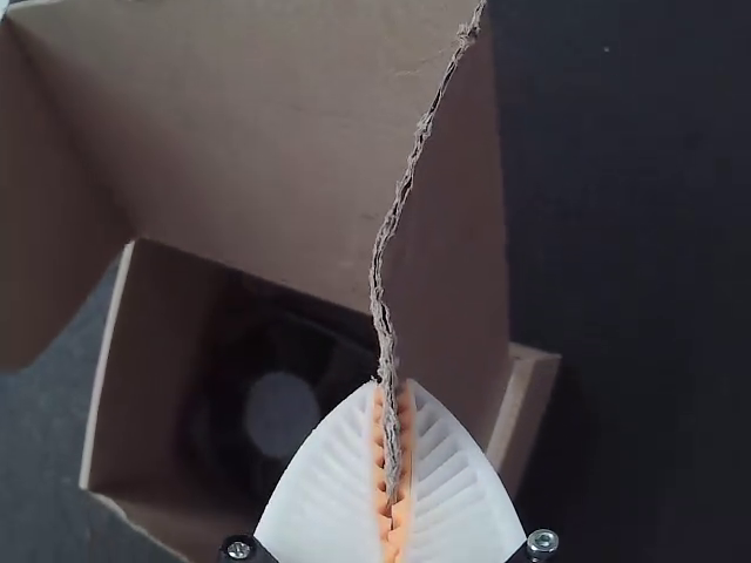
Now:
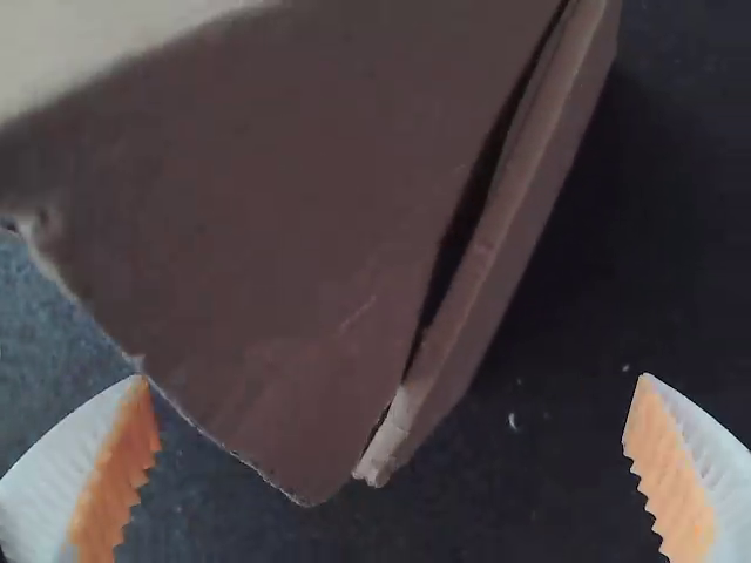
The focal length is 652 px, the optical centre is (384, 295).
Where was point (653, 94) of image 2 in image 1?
[591, 385]
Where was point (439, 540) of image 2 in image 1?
out of view
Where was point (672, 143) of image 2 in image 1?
[604, 422]
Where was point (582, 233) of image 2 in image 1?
[533, 491]
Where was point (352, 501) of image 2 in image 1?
out of view
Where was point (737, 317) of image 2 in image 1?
[648, 539]
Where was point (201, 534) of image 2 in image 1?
out of view
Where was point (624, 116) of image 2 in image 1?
[568, 404]
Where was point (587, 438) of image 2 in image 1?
out of view
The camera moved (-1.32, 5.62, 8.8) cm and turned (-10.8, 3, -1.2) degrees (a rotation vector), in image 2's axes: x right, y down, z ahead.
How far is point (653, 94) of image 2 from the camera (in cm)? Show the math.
Same point in image 1: (591, 385)
Lens distortion: too large to triangulate
Depth by eye ~ 18.8 cm
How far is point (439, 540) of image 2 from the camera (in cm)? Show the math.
Same point in image 1: out of view, so can't triangulate
Depth by eye ~ 22.3 cm
